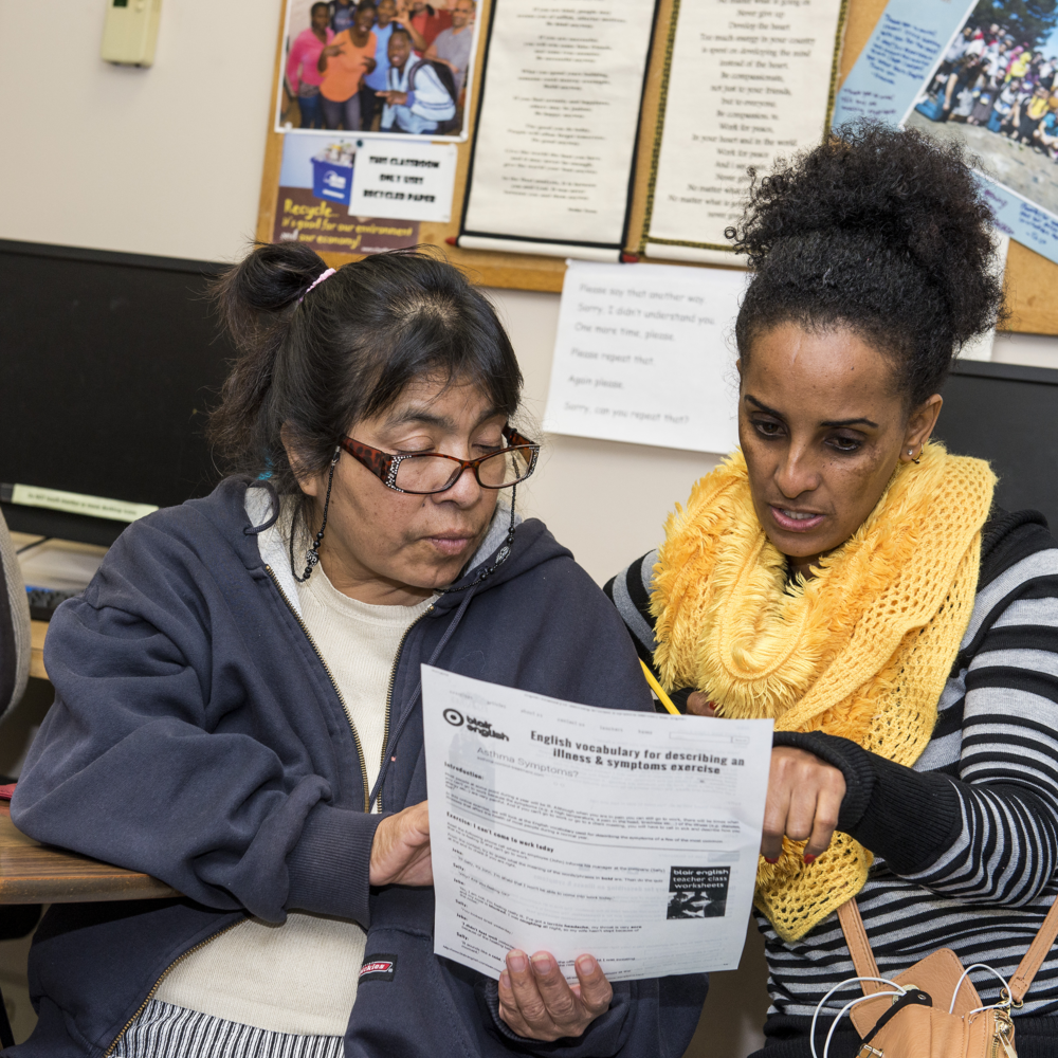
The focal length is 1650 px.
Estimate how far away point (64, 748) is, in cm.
112.8
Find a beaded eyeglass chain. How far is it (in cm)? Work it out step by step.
Location: (320, 535)
Endpoints: (298, 583), (340, 449)
Apparent size = sqrt((340 - 298)**2 + (583 - 449)**2) = 140 px
Physical size ~ 10.9 cm
Depth = focal length * physical size / apparent size = 1650 * 10.9 / 140 = 128.5 cm
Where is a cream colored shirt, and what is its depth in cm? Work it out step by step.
Location: (305, 944)
Endpoints: (260, 1026), (368, 604)
Apparent size = sqrt((368 - 260)**2 + (1026 - 604)**2) = 436 px
Physical size ~ 30.6 cm
Depth = focal length * physical size / apparent size = 1650 * 30.6 / 436 = 115.8 cm
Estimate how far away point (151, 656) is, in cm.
116.8
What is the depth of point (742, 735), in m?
0.95
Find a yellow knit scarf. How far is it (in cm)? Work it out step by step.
Location: (824, 634)
Endpoints: (761, 909), (926, 448)
Apparent size = sqrt((926 - 761)**2 + (909 - 448)**2) = 490 px
Physical size ~ 35.7 cm
Depth = focal length * physical size / apparent size = 1650 * 35.7 / 490 = 120.2 cm
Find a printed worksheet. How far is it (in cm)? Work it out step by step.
Location: (590, 831)
Endpoints: (429, 789), (755, 872)
Apparent size = sqrt((755 - 429)**2 + (872 - 789)**2) = 336 px
Physical size ~ 20.0 cm
Depth = focal length * physical size / apparent size = 1650 * 20.0 / 336 = 98.2 cm
